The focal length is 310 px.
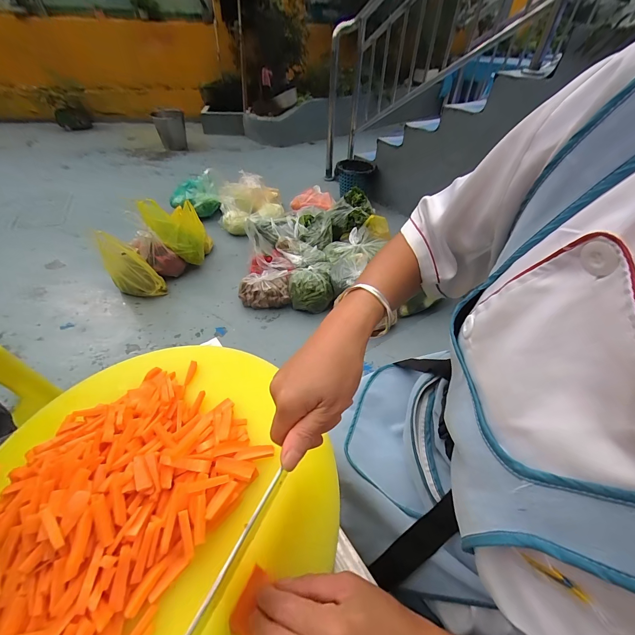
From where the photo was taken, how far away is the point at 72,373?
3.869 ft

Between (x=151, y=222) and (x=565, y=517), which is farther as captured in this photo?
(x=151, y=222)

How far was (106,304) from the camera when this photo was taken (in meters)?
1.482

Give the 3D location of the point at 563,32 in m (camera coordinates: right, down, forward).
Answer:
(0.962, -1.115, 1.223)

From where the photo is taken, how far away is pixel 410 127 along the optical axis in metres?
1.845

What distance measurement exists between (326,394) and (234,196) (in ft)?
6.086

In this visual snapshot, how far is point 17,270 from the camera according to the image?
1.526m

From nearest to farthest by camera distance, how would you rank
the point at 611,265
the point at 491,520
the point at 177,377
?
the point at 611,265 → the point at 491,520 → the point at 177,377

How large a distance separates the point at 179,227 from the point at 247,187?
1.621ft

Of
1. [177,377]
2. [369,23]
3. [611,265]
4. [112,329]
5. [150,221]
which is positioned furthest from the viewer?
[369,23]

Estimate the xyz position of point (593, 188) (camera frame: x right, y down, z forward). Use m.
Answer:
(0.172, -0.081, 0.195)

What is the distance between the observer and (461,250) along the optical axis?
0.323m

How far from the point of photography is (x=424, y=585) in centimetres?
35.5

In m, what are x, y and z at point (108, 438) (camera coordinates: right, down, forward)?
(-0.218, 0.126, 0.327)

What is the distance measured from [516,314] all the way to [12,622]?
45.0cm

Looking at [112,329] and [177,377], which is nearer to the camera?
[177,377]

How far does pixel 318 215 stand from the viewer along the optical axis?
6.003 ft

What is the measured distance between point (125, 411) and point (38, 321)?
1.387 meters

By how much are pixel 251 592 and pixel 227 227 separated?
1.999 m

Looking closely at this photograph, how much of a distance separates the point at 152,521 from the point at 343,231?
5.686 ft

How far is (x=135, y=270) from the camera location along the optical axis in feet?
4.803

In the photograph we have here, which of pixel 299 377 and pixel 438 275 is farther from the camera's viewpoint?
pixel 438 275

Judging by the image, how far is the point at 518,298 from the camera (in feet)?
0.703
